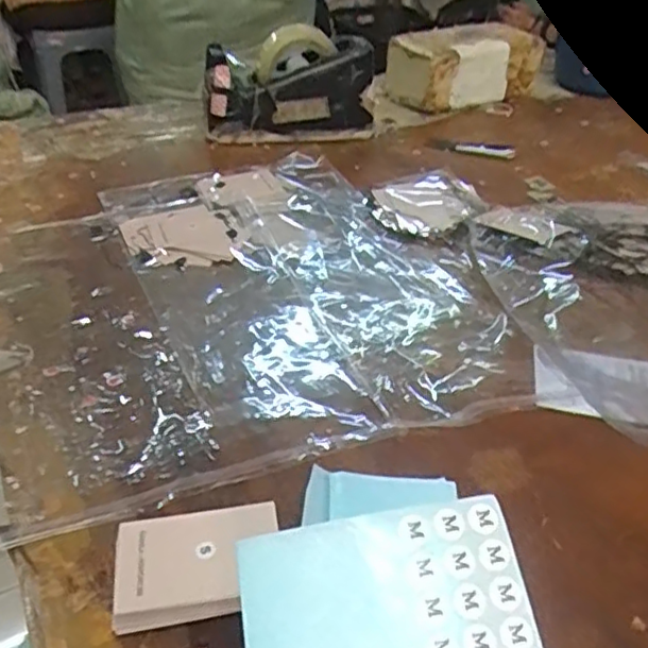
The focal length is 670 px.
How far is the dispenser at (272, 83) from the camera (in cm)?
79.1
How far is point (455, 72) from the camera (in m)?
0.87
